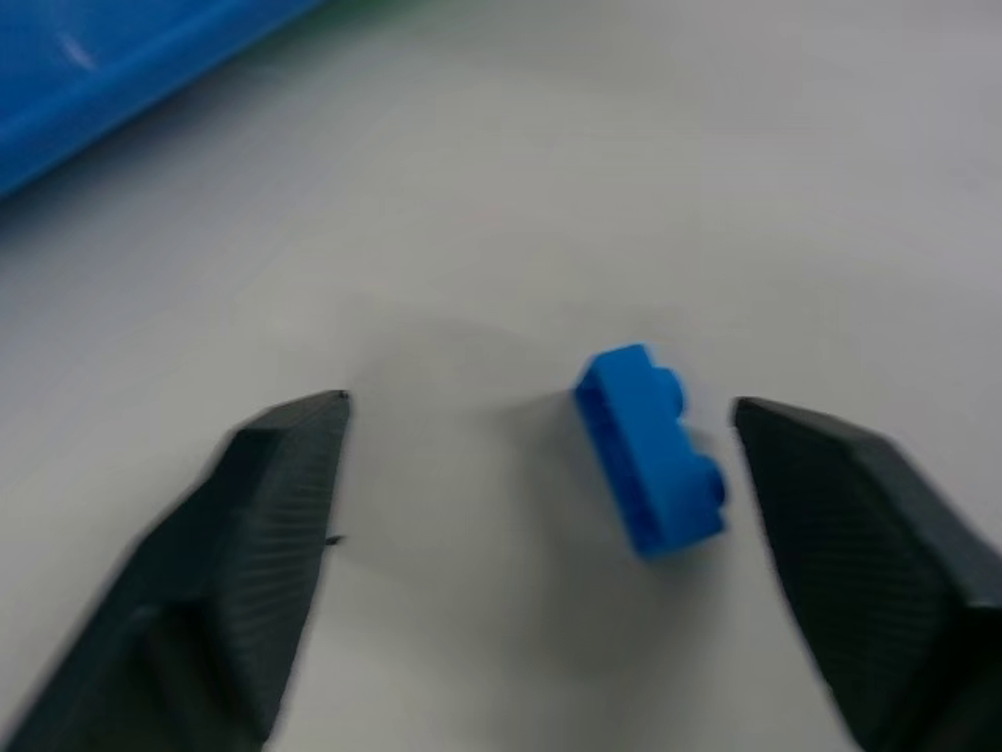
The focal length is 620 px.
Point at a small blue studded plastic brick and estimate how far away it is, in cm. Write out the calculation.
Position in the image: (653, 448)
Opposite edges: (613, 350), (690, 543)
Size in the image = sqrt((690 - 613)^2 + (543 - 350)^2) = 208 px
Actual size: about 3.2 cm
Distance from the camera = focal length * actual size / size in the image = 620 * 3.2 / 208 = 9.5 cm
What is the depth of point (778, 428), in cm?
8.8
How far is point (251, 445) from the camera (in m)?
0.073
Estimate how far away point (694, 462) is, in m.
0.093
